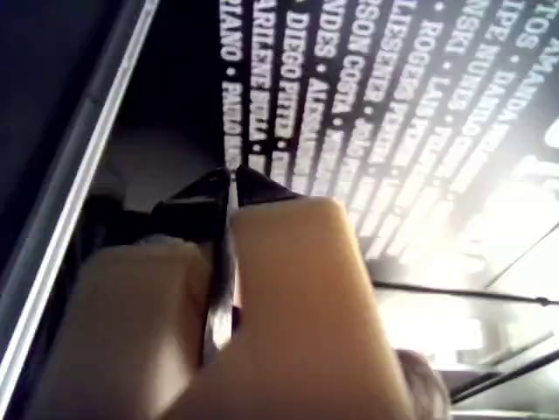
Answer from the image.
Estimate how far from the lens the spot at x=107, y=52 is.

I'd estimate 39.3 centimetres.

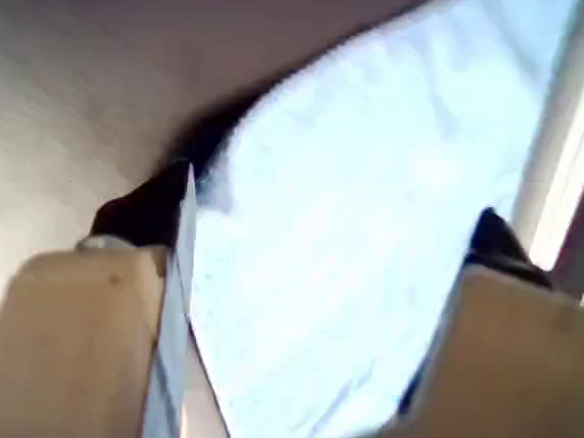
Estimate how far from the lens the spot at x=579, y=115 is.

I'd estimate 48.6 centimetres.

